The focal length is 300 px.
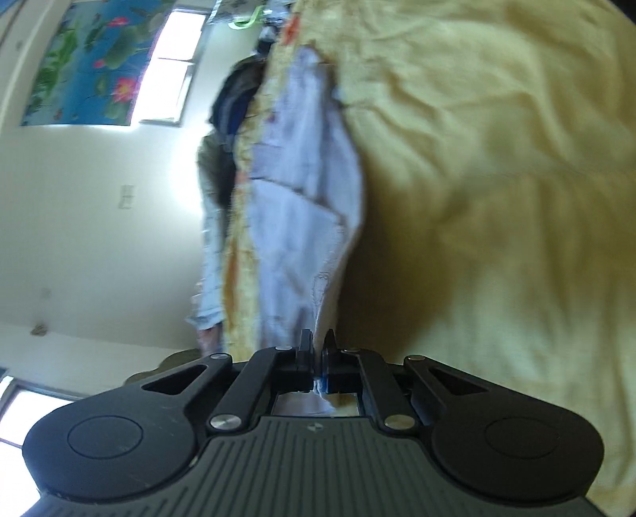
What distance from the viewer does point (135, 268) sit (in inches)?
77.85

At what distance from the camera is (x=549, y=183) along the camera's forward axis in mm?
87

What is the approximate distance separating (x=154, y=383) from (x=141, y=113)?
7.910ft

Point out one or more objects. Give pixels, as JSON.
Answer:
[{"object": "wall painting", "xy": [92, 64]}]

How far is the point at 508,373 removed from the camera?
100 millimetres

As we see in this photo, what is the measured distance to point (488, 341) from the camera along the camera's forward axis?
0.113 metres

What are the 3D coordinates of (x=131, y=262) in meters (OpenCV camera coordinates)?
(-1.396, -0.034, 1.960)

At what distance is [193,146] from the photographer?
1947 mm

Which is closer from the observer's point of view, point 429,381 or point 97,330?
point 429,381

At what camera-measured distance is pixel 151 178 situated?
1889mm

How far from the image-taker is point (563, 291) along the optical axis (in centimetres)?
8.1

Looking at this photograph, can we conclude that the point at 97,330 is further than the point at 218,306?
Yes

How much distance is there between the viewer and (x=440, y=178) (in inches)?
5.82

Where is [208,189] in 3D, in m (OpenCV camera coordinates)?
(-0.438, -0.323, 1.144)

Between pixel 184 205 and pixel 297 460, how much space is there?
2.250 m

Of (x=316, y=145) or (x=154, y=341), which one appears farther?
(x=154, y=341)

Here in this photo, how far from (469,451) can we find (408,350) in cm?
12.5

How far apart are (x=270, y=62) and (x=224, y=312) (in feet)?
2.316
